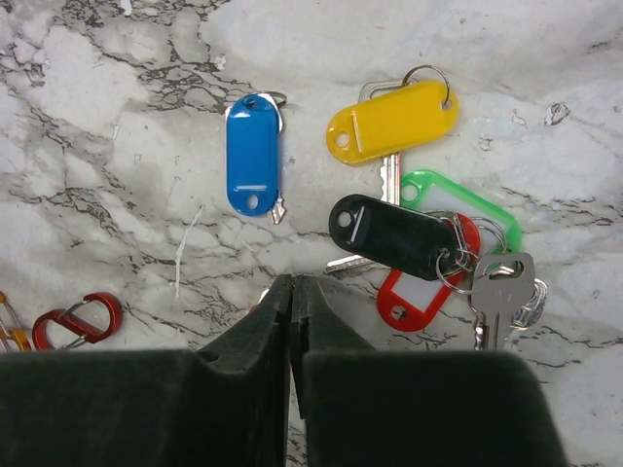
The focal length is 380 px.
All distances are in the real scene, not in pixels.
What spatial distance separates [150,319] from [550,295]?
164mm

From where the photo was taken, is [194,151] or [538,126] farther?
[194,151]

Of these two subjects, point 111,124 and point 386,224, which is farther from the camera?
point 111,124

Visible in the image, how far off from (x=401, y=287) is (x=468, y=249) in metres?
0.028

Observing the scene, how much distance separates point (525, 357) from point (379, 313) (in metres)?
0.054

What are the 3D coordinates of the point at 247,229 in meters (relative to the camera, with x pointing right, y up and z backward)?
(-0.027, 0.003, -0.161)

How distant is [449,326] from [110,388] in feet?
0.431

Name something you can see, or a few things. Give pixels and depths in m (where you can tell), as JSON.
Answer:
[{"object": "yellow key", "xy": [391, 121], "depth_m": 0.139}, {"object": "blue key", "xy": [253, 156], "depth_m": 0.154}, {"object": "silver key", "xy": [502, 284], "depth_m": 0.129}, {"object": "black tag", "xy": [389, 236], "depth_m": 0.138}, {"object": "green key", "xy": [458, 202], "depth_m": 0.138}, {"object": "keyring", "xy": [453, 261]}]

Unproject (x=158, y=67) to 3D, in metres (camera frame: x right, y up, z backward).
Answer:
(-0.069, 0.074, -0.168)

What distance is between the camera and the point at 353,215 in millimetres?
146

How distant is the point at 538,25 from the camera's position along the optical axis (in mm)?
132

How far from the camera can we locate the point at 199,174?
165mm

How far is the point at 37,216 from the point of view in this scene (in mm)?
188

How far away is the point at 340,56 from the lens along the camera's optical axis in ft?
0.489

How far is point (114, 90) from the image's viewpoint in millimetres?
174

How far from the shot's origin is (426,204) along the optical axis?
5.56 inches

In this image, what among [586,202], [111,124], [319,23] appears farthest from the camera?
[111,124]

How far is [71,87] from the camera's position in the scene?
180 millimetres
